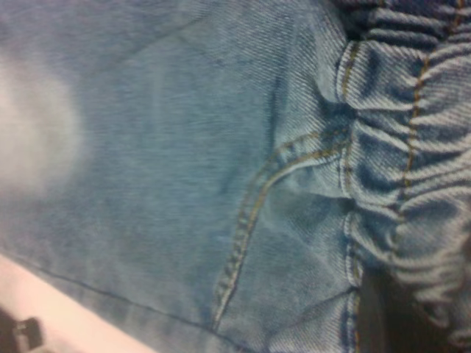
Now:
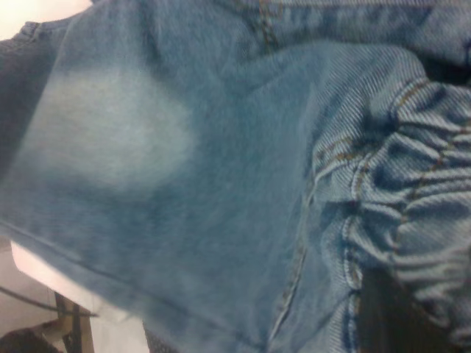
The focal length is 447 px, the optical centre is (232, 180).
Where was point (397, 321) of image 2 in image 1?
on the gripper
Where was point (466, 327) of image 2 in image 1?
on the gripper
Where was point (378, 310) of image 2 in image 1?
on the gripper
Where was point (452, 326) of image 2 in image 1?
on the gripper
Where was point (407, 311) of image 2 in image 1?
on the gripper
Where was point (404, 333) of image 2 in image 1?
on the gripper
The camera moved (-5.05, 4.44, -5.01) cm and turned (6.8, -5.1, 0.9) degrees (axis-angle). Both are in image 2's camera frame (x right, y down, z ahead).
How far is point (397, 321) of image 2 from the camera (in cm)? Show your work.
Match in image 1: it moves with the camera, so can't triangulate
Depth ≈ 9.6 cm
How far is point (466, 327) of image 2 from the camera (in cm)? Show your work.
Match in image 1: it moves with the camera, so can't triangulate
Depth ≈ 10.7 cm
